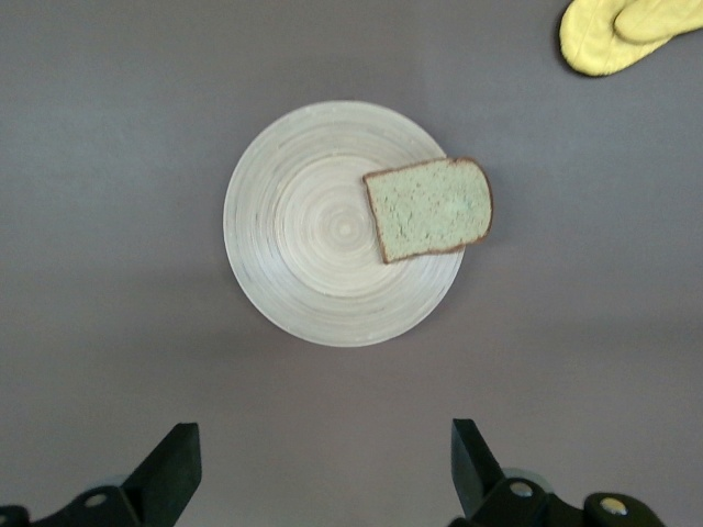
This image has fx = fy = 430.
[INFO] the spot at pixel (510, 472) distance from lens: 23.3 inches
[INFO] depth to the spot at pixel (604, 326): 22.3 inches
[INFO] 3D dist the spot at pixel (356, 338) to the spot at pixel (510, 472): 11.5 inches
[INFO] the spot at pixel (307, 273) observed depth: 22.1 inches
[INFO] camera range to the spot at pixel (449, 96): 20.8 inches
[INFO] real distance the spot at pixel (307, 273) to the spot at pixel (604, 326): 15.9 inches
